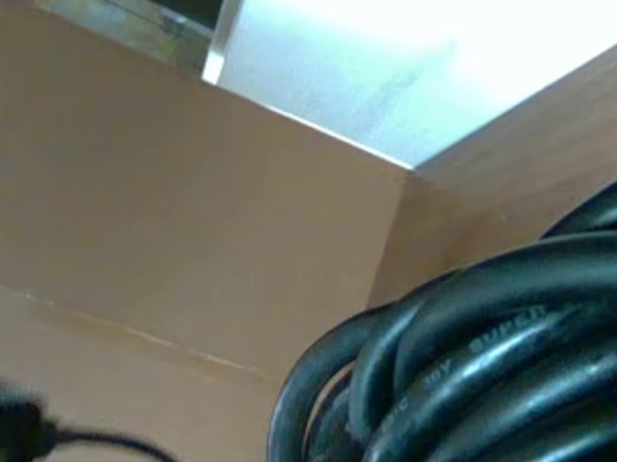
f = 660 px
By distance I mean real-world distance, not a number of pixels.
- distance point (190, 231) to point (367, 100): 33.2cm
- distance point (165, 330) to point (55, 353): 14.6cm
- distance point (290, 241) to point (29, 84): 44.4cm
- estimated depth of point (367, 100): 94.8cm
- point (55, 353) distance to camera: 98.0cm
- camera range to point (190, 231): 103.7cm
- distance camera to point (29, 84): 104.0cm
